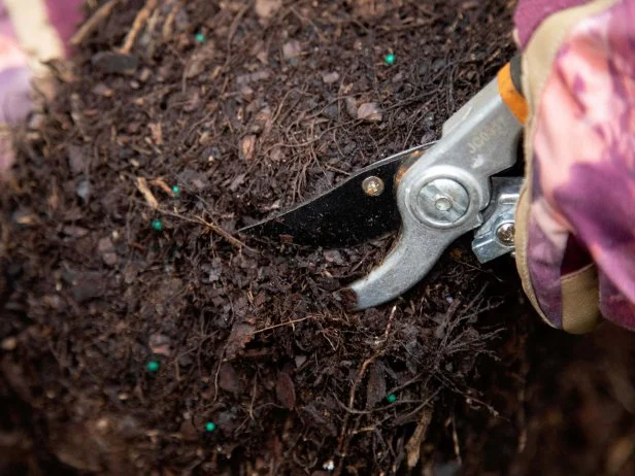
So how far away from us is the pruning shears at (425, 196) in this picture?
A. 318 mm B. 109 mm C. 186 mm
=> A
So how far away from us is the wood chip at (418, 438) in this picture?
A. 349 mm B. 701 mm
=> A
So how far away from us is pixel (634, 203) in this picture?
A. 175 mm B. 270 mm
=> B
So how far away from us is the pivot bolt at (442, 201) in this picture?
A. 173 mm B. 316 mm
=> B
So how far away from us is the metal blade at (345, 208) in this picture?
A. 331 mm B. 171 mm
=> A
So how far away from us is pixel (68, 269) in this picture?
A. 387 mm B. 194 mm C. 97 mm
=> A
